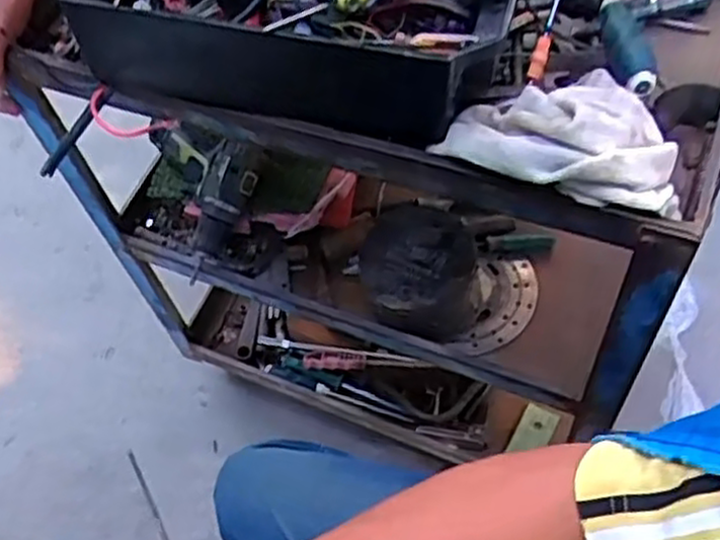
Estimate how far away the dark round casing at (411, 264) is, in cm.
83.8
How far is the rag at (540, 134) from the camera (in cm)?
57.4
